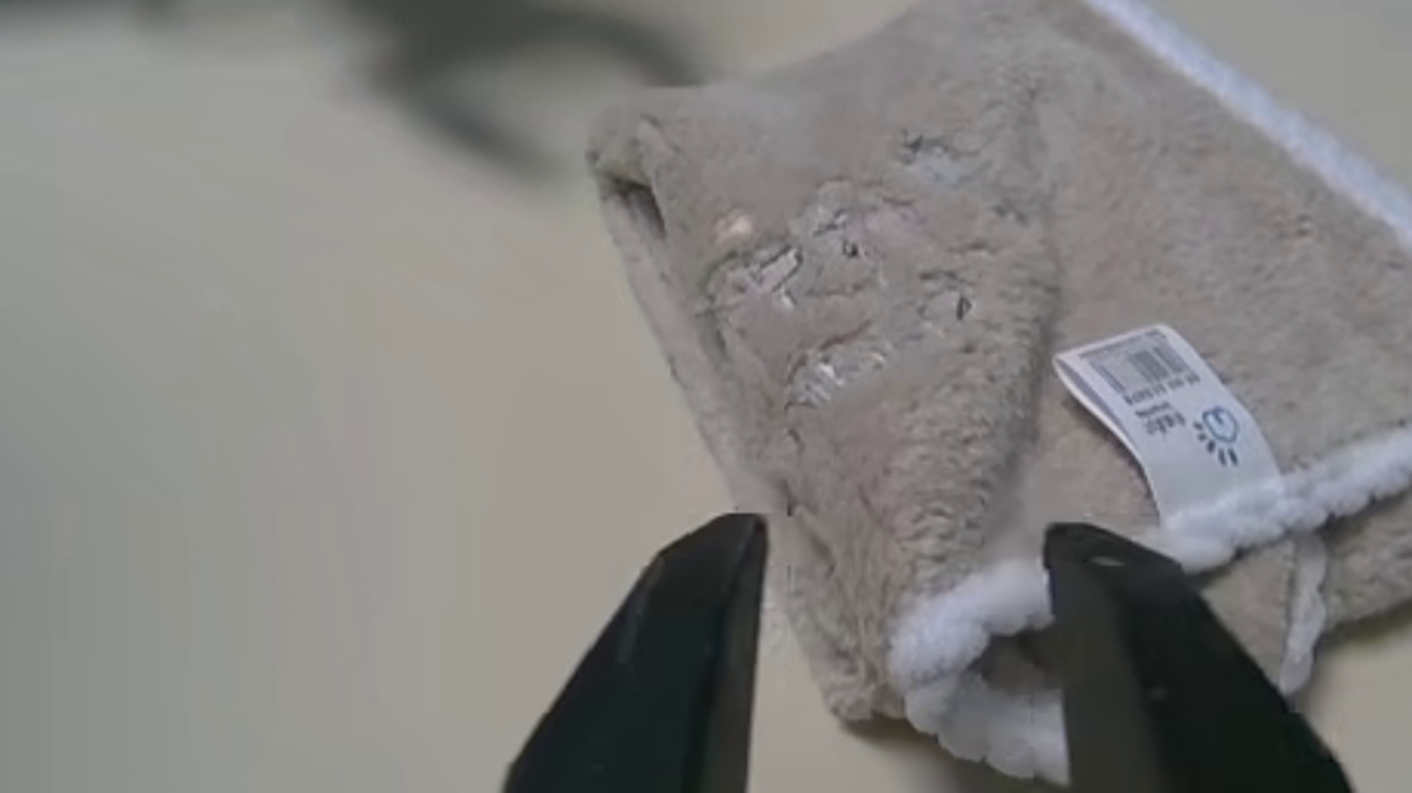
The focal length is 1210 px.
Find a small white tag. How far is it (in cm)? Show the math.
Location: (1201, 450)
Edge pixels: (1113, 338), (1228, 494)
Span in pixels = sqrt((1228 - 1113)^2 + (494 - 338)^2) = 194 px
Physical span: about 3.2 cm
Depth = focal length * physical span / span in pixels = 1210 * 3.2 / 194 = 20.0 cm
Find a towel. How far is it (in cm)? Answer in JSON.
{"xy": [872, 235], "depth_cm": 21.9}
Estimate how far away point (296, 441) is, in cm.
22.7
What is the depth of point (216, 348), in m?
0.24
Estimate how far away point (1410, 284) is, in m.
0.22
